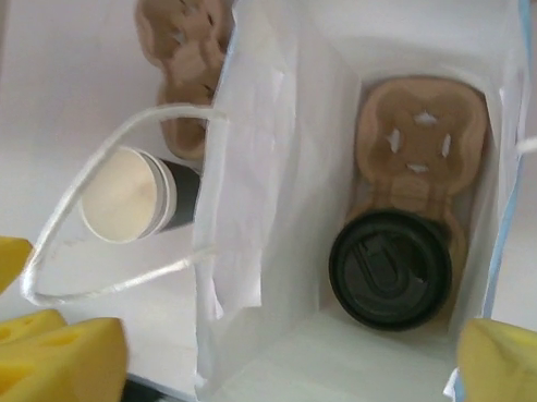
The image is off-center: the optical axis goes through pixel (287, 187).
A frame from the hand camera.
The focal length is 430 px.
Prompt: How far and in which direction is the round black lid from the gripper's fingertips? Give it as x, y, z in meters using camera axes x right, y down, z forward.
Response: (0.072, 0.024, 0.207)

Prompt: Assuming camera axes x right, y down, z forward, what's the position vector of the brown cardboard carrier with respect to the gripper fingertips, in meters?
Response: (0.125, -0.079, 0.312)

